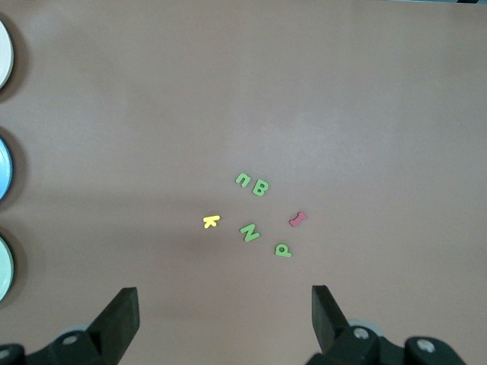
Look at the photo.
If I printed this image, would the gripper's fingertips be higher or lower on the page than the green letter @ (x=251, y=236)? The gripper's fingertips are lower in the image.
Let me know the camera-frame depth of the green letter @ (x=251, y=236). 0.605 m from the camera.
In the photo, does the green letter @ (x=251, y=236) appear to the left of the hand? No
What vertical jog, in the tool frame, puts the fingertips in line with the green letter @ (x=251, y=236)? You'd move 0.099 m down.
